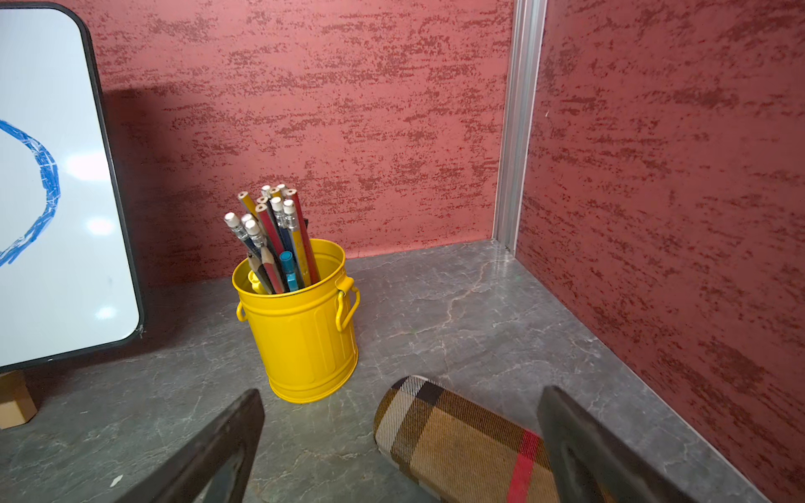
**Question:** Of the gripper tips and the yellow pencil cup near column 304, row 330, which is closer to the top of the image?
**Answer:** the yellow pencil cup near column 304, row 330

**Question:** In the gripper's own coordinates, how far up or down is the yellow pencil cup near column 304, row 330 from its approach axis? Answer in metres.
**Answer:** 0.071 m down

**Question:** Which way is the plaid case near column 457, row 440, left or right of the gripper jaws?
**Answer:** right

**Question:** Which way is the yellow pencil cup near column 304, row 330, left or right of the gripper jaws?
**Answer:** left

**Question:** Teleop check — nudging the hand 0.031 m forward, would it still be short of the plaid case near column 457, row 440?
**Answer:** yes

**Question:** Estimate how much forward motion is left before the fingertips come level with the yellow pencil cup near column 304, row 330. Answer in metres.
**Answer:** 0.113 m

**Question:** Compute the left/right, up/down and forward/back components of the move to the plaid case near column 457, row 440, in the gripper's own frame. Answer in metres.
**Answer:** 0.040 m right; 0.106 m down; 0.054 m forward

